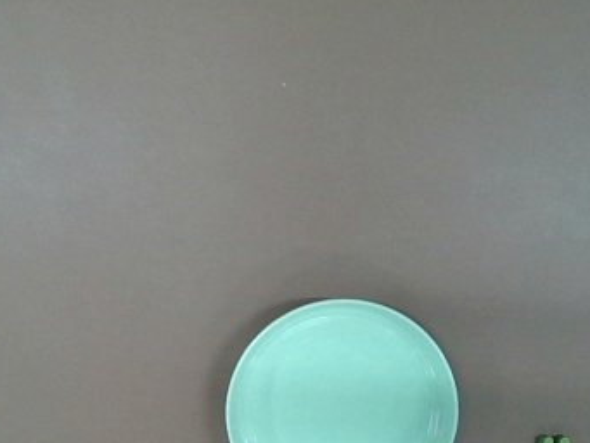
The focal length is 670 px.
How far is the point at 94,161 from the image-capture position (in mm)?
583

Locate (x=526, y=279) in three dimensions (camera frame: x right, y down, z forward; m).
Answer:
(0.203, 0.053, 0.621)

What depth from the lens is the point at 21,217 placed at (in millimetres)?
576

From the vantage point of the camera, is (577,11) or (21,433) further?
(577,11)

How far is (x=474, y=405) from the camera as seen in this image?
61.5 centimetres

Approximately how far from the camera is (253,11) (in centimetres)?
60.0

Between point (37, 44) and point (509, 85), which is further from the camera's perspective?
point (509, 85)

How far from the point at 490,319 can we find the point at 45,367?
1.320 feet

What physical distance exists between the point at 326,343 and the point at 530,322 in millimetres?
183

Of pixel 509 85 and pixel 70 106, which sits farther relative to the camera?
pixel 509 85

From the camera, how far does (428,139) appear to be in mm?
614

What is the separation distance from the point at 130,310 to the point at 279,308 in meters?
0.133

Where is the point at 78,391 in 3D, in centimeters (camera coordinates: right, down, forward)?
(-19.6, 15.4, 57.9)

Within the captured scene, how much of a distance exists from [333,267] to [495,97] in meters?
0.202

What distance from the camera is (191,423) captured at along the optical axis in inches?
23.21

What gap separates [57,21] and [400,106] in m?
0.306

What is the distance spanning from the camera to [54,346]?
577 mm

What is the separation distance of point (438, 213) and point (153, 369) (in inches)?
11.37

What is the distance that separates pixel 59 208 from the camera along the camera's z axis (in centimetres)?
58.0

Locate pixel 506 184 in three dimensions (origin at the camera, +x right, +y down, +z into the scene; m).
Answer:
(0.182, -0.030, 0.621)

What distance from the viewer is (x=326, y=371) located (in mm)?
597
